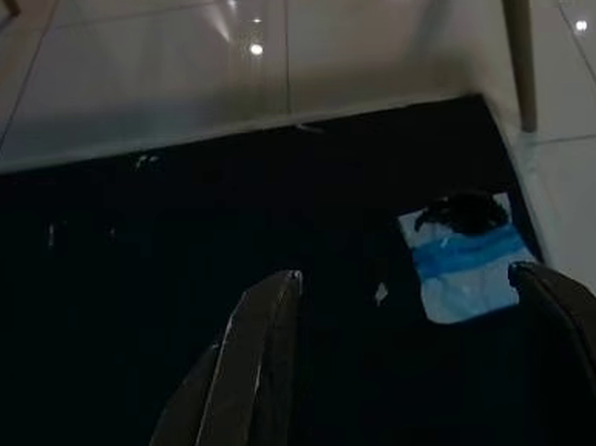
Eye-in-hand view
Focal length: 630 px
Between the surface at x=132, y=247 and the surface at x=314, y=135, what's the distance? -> 34.9 centimetres.
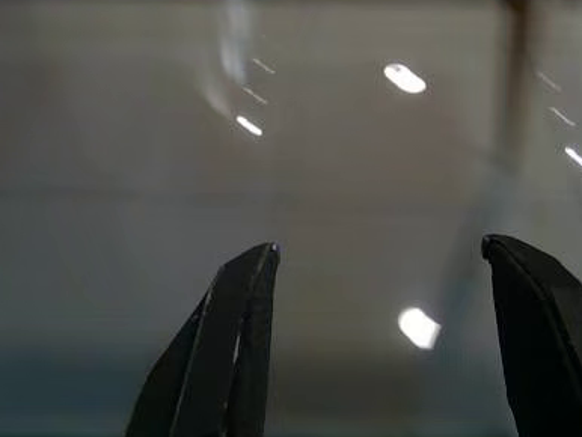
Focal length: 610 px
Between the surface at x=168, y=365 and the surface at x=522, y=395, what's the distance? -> 5.2 centimetres.
